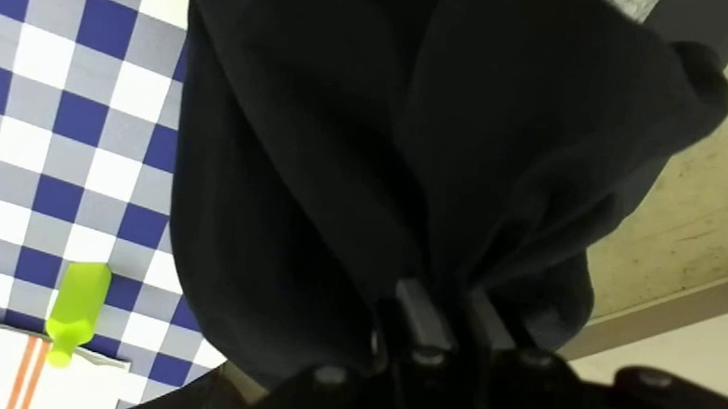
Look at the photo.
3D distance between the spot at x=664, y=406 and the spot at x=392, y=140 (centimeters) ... 9.4
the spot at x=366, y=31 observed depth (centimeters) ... 18.7
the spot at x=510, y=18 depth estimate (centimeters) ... 18.1
